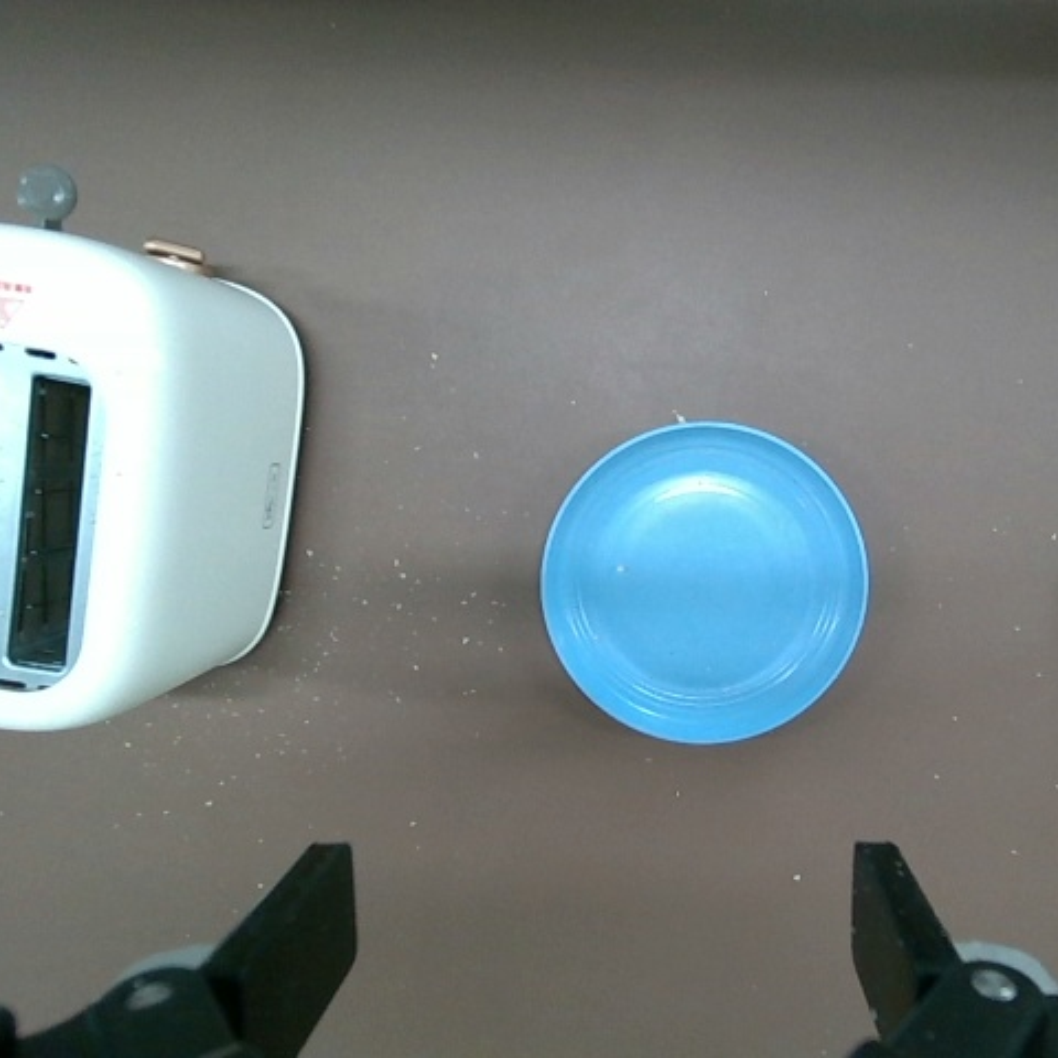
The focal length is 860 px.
**To centre the white toaster in a zoomed-in view, which direction should the image itself be dragged, left or right?**
right

**For someone behind the camera facing the same way, is the white toaster on their left-hand side?**
yes

**Moving the empty blue plate at (704, 580) which way, left or right, would make it less off-centre in the picture?**
left

